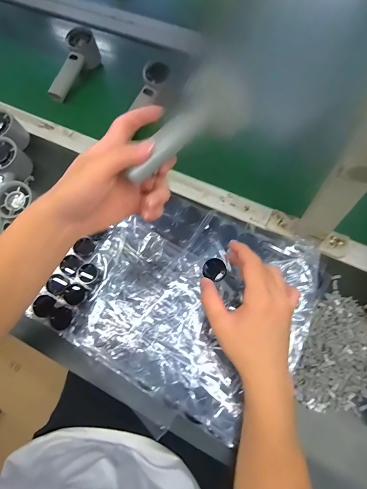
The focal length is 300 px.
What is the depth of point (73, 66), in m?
0.598
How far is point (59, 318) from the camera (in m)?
0.403
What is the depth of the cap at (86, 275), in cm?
42.2
